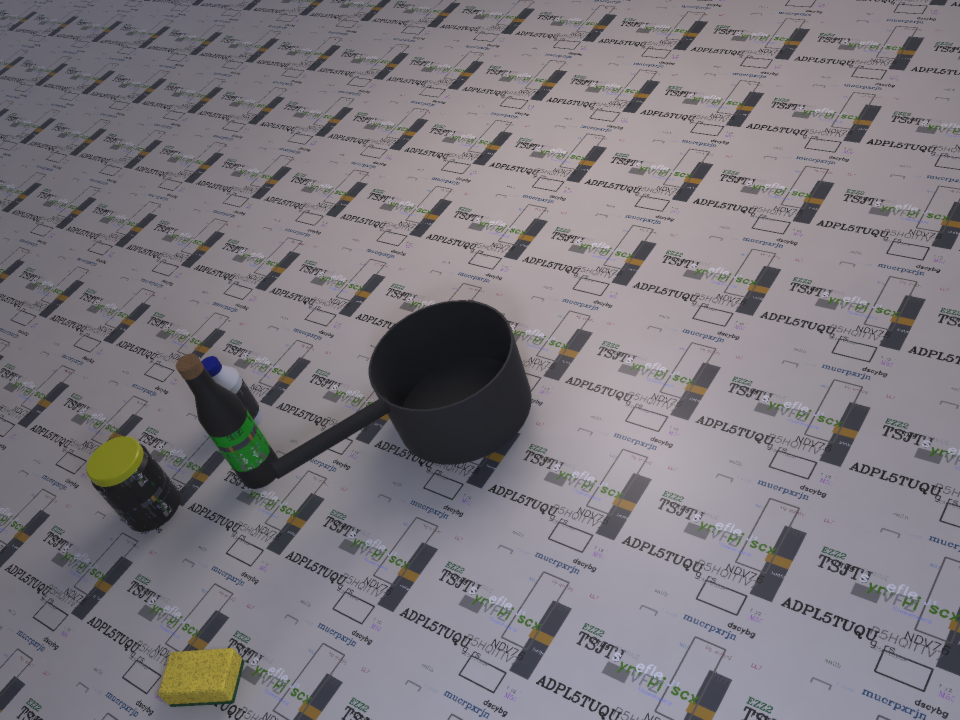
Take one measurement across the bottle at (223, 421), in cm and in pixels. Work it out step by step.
Physical size: about 5.7 cm
Edges: (207, 432), (244, 408)
Size in pixels = sqrt((244 - 207)^2 + (432 - 408)^2) = 44 px
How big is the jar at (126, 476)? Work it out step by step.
Physical size: about 13.8 cm
Edges: (102, 445), (164, 523)
Size in pixels = sqrt((164 - 102)^2 + (523 - 445)^2) = 100 px
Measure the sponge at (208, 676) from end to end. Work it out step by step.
Physical size: about 9.3 cm
Edges: (162, 679), (240, 675)
Size in pixels = sqrt((240 - 162)^2 + (679 - 675)^2) = 78 px
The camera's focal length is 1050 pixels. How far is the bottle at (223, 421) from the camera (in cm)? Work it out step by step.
Distance from the camera = focal length * physical size / size in pixels = 1050 * 5.7 / 44 = 136.0 cm
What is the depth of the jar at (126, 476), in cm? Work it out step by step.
Distance from the camera = focal length * physical size / size in pixels = 1050 * 13.8 / 100 = 144.9 cm
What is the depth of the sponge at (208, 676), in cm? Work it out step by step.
Distance from the camera = focal length * physical size / size in pixels = 1050 * 9.3 / 78 = 125.2 cm
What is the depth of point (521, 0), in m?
2.245
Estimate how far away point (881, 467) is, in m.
1.223
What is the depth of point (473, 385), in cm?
148.9
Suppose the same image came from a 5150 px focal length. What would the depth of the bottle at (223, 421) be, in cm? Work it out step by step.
Distance from the camera = focal length * physical size / size in pixels = 5150 * 5.7 / 44 = 667.2 cm
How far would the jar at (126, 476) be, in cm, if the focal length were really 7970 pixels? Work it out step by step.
Distance from the camera = focal length * physical size / size in pixels = 7970 * 13.8 / 100 = 1099.9 cm
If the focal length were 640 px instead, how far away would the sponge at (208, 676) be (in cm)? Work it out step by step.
Distance from the camera = focal length * physical size / size in pixels = 640 * 9.3 / 78 = 76.3 cm
